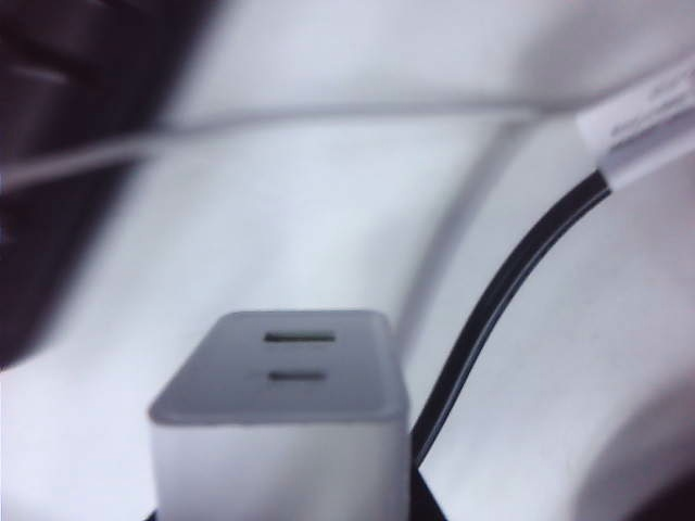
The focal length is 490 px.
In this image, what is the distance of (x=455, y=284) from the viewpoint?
5.25 inches

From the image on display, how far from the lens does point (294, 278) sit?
13.4 centimetres

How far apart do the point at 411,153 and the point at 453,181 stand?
1.3 cm

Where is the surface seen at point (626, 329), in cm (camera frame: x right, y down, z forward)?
(7.4, 1.9, 13.5)

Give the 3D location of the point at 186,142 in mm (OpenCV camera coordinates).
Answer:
(-43, -30, 127)

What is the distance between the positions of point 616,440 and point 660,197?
0.07m

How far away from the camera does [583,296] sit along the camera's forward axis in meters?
0.13

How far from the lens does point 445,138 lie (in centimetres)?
12.6

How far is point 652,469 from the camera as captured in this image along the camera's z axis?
0.14m

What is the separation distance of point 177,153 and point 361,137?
48mm

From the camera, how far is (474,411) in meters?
0.14

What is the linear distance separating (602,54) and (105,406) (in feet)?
0.54

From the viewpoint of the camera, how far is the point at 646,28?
12.0cm

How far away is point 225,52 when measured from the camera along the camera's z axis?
0.12 m

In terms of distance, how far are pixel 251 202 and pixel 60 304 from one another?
0.06 meters

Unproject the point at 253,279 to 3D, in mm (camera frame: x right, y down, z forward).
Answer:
(-27, 6, 134)

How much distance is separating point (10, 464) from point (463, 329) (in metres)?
0.14

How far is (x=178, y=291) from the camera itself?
13.5 centimetres
